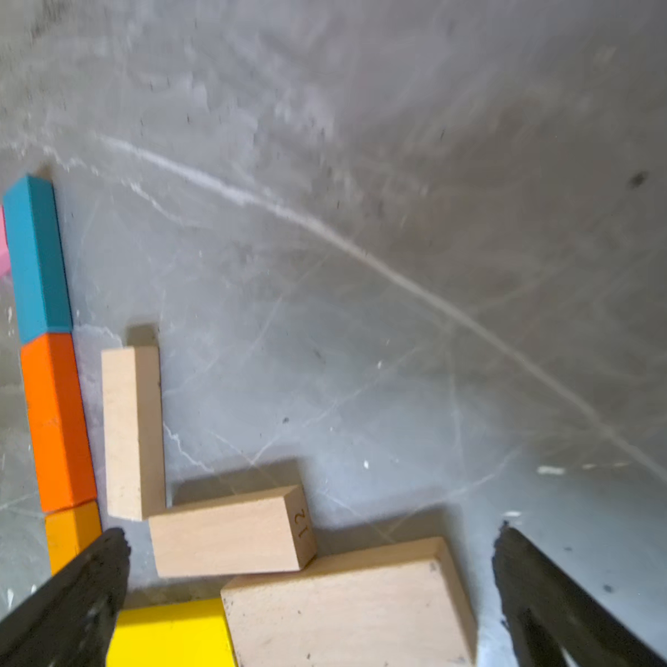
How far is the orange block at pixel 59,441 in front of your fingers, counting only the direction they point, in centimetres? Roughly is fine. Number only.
10
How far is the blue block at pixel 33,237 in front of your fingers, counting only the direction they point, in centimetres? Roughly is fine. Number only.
16
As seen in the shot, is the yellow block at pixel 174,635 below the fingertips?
yep
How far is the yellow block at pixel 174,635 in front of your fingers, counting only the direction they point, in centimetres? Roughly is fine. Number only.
3
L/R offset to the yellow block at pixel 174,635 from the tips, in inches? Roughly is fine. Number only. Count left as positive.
2
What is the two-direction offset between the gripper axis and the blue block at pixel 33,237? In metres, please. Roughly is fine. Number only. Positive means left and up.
0.16, 0.04
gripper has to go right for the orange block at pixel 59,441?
nope
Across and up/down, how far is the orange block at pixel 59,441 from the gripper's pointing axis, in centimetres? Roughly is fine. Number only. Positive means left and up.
13, -5
